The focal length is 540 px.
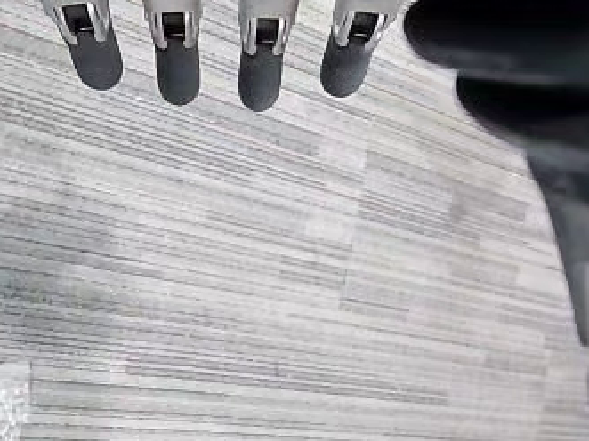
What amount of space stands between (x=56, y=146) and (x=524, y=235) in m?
0.747

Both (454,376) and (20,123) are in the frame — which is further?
(454,376)

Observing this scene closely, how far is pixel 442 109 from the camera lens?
33.49 inches

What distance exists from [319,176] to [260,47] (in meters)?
0.579

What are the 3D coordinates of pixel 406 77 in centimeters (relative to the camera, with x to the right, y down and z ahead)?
(16.1, -20.9, 81.3)

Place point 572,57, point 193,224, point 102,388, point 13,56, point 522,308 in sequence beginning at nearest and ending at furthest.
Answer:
point 572,57 < point 13,56 < point 102,388 < point 193,224 < point 522,308

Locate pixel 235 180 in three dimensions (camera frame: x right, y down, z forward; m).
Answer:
(-0.074, -0.050, 0.673)

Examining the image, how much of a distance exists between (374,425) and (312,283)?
231mm

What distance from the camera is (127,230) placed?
60.3 cm

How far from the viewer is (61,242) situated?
56.7 cm

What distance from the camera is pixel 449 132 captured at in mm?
858

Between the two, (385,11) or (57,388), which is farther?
(57,388)

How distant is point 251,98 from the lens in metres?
0.187

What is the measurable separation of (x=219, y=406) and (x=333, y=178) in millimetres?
333

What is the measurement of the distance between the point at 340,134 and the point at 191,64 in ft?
1.970

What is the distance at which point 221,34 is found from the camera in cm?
65.8

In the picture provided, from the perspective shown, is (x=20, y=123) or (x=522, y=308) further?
(x=522, y=308)

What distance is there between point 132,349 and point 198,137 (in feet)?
0.858

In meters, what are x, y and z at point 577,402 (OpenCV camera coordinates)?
(0.492, 0.321, 1.007)

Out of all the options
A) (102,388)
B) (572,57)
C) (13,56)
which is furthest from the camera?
(102,388)

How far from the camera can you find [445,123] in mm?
855

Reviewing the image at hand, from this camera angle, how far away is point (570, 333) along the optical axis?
1.002 m

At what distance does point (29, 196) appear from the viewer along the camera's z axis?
0.550 metres
